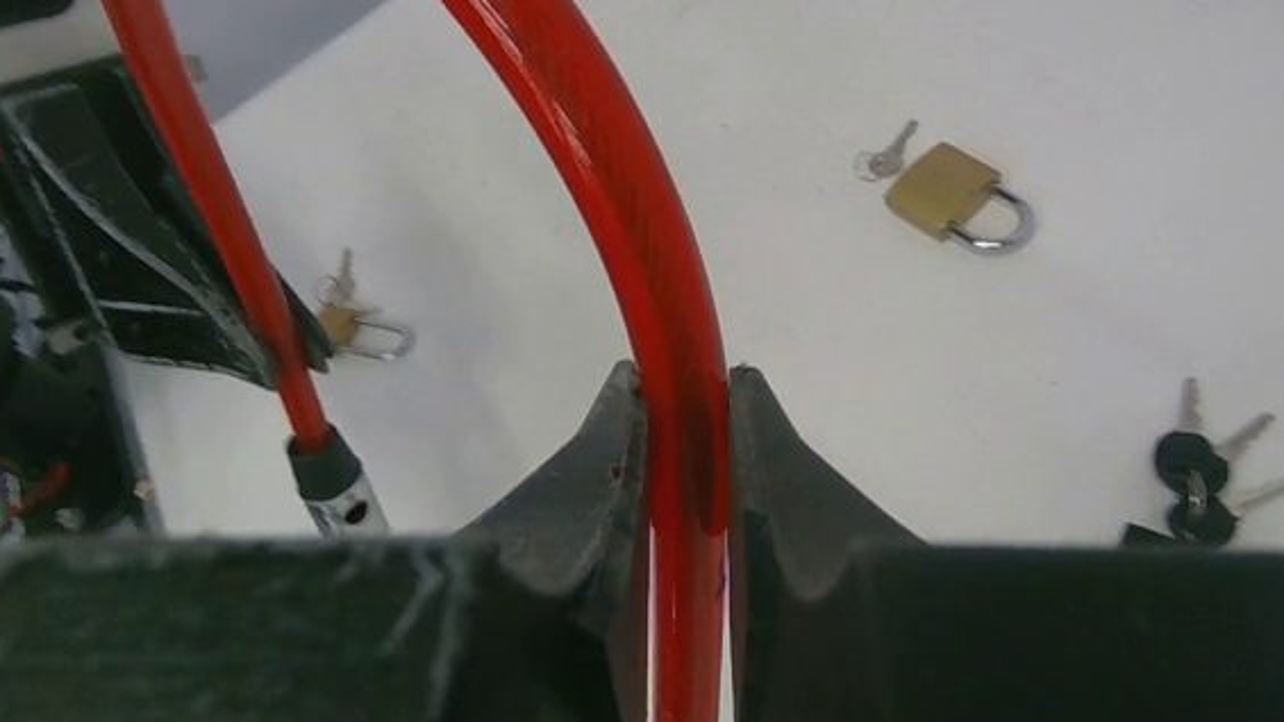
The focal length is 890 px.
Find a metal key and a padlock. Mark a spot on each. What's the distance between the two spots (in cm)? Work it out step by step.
Metal key: at (873, 164), depth ≈ 50.2 cm
Padlock: at (944, 187), depth ≈ 45.8 cm
Gap across the image ≈ 3.3 cm
Depth gap = 50.2 - 45.8 = 4.4 cm
Total distance = √(gap across the image² + depth gap²) = √(3.3² + 4.4²) = 5.5 cm
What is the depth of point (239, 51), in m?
0.81
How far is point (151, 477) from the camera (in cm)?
53.6
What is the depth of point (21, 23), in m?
0.29
